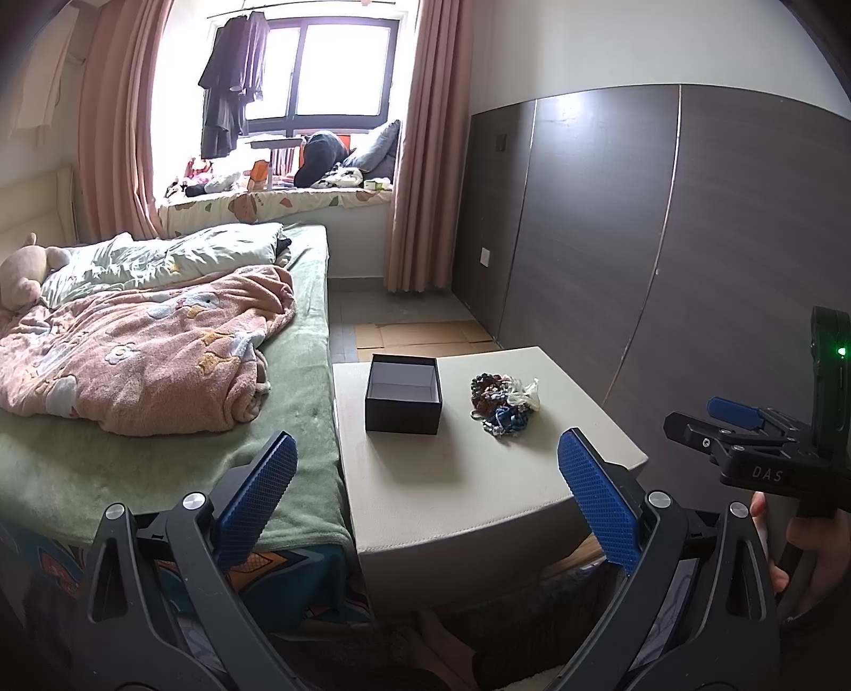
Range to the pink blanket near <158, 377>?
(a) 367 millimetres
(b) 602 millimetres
a

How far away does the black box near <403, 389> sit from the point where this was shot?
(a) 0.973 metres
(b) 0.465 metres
b

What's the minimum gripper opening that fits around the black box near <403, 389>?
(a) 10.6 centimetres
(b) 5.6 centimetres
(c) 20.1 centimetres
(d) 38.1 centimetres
a

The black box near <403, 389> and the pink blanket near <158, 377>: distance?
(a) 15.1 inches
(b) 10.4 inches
a

